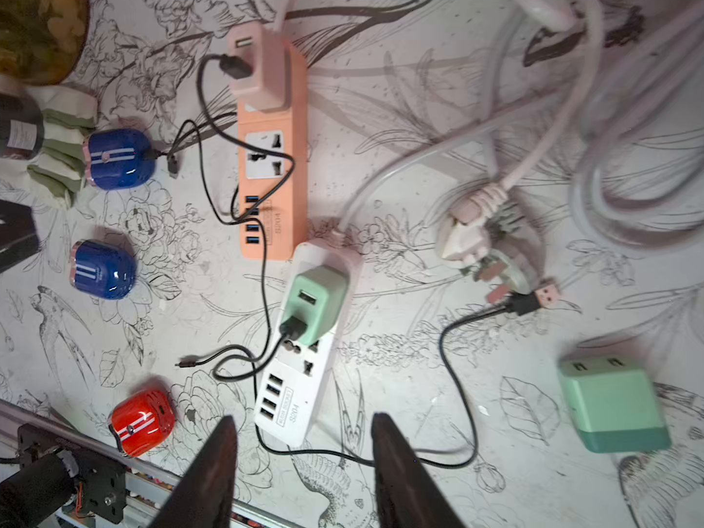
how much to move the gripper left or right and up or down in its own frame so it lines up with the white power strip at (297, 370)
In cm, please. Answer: 0.7 left; 11.3 down
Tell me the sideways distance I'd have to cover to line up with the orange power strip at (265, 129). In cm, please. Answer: 3.3 left
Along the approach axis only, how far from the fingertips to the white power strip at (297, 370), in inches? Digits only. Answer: 5.3
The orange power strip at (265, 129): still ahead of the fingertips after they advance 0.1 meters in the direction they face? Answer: Yes.
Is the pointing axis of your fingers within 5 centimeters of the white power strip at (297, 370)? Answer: No.
